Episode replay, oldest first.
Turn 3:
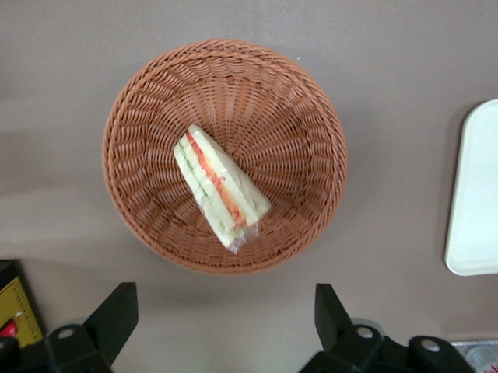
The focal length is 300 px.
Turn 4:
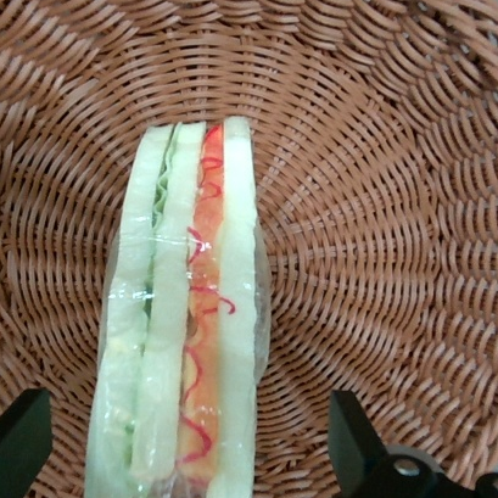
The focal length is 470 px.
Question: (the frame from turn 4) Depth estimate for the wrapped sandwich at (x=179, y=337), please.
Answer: 150 mm.

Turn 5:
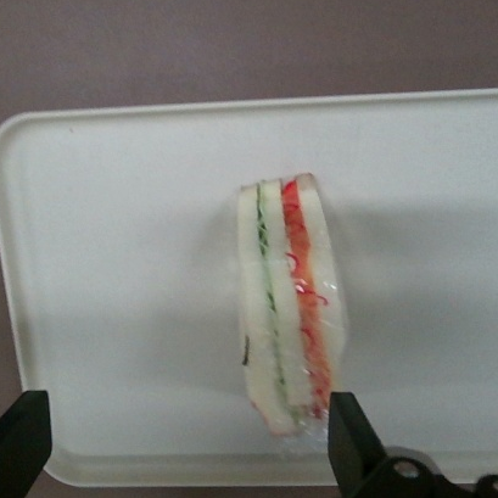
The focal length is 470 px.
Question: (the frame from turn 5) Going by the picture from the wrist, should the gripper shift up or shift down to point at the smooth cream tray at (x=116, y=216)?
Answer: Up.

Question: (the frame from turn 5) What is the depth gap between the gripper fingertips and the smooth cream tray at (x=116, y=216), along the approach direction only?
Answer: 155 mm.

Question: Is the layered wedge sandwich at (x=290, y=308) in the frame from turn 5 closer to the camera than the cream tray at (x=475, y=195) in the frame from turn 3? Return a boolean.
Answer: True

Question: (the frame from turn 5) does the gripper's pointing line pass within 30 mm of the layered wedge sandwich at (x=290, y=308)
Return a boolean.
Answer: False

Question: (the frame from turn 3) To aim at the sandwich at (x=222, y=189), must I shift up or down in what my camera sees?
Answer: Up.

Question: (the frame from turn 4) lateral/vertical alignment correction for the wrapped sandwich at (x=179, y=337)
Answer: Left: 3 mm, then up: 25 mm.

